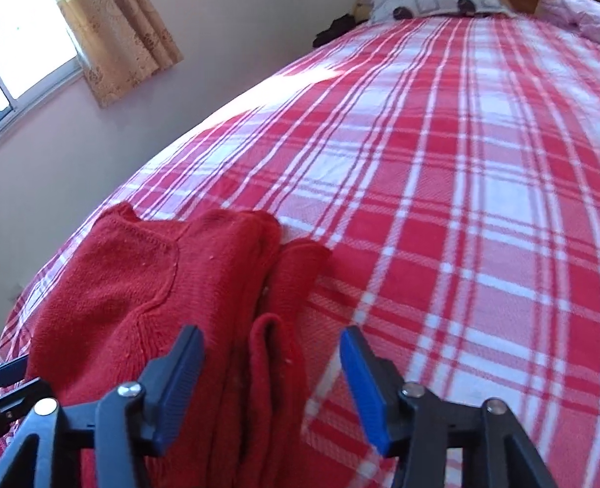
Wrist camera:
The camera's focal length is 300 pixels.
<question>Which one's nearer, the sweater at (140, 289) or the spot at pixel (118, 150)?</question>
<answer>The sweater at (140, 289) is nearer the lens.</answer>
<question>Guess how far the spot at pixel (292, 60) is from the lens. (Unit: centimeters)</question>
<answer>Estimated at 173.2 centimeters.</answer>
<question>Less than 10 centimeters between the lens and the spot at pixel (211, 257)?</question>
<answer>No.</answer>
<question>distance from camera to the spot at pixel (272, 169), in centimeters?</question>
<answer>The spot at pixel (272, 169) sits about 31.6 centimeters away.</answer>
